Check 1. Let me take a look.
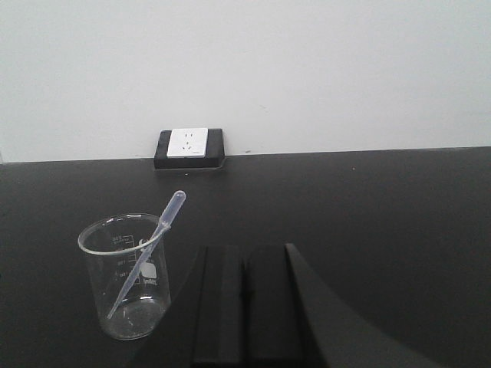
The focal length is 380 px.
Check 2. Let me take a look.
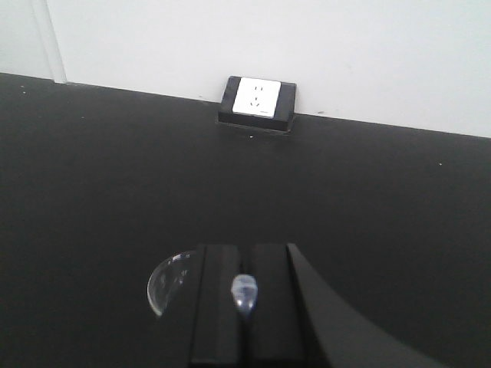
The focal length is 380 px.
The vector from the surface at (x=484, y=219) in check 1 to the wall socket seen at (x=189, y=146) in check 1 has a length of 56 cm.
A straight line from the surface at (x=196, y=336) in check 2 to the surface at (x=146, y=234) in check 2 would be 46 cm long.
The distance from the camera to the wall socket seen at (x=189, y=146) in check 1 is 84 cm.
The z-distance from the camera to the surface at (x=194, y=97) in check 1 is 86 cm.
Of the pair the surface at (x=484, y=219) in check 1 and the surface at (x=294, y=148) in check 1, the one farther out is the surface at (x=294, y=148) in check 1.
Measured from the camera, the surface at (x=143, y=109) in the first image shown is 88 cm away.
